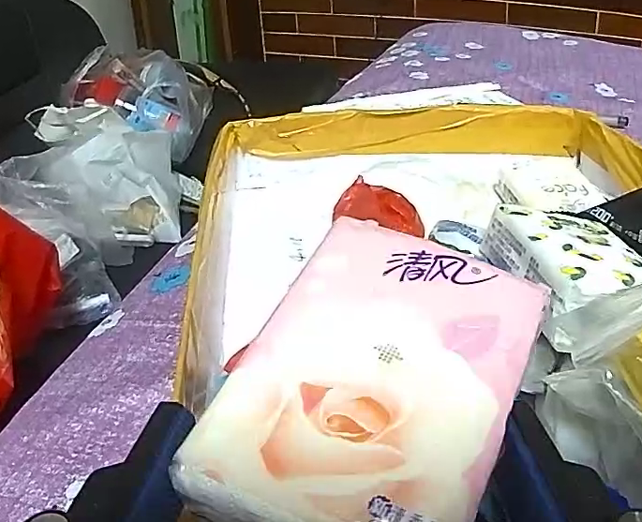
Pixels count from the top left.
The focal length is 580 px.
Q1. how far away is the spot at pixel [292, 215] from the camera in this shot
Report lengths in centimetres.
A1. Its depth is about 27.7 cm.

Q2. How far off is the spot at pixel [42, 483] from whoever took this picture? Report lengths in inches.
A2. It's 6.7 in away.

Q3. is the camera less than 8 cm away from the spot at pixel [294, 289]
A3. No

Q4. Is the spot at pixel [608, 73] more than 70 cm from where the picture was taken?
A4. No

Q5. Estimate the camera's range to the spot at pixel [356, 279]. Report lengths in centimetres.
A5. The spot at pixel [356, 279] sits about 12.3 cm away.

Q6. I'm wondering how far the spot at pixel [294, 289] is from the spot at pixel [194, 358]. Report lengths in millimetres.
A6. Around 71 mm.

